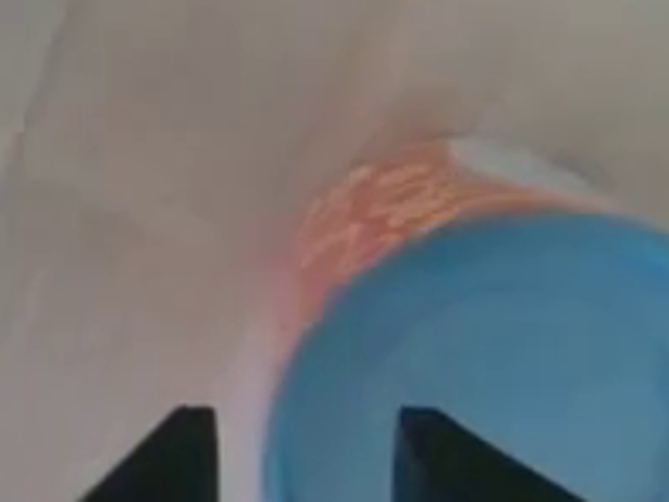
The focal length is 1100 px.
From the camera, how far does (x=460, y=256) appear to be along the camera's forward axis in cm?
13.5

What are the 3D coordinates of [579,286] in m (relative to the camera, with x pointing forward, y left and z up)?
(0.137, -0.028, -0.004)

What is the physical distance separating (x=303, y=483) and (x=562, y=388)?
34 mm

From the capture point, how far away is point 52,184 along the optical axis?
0.601ft

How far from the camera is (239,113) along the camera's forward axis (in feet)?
0.599

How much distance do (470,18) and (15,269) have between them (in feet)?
0.283

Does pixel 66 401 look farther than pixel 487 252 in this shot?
Yes

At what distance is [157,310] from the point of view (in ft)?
0.623

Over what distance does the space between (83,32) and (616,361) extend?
0.097 m

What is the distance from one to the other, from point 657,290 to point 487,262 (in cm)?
2.0

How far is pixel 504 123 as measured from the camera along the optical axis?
186 millimetres

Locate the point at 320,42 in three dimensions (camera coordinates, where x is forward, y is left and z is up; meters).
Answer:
(0.181, 0.003, 0.033)

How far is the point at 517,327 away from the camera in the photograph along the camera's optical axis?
0.138 meters

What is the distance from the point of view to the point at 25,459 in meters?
0.195

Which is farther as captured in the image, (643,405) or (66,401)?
(66,401)

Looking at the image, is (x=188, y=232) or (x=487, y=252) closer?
(x=487, y=252)

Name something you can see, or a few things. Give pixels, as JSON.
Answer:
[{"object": "orange-red can", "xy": [528, 435]}]

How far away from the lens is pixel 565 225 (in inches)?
5.30
